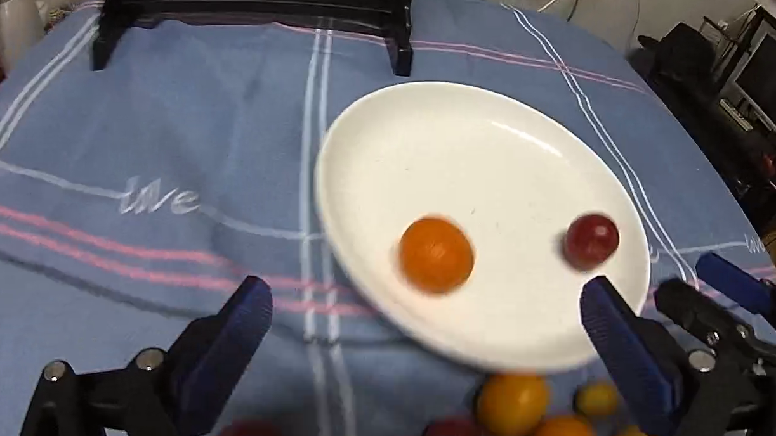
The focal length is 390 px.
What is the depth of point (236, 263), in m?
0.203
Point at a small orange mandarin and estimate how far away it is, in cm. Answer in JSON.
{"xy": [436, 253], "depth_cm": 20.7}
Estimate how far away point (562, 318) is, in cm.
23.4
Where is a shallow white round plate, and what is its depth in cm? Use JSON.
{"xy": [468, 156], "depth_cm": 32.5}
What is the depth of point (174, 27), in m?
0.353
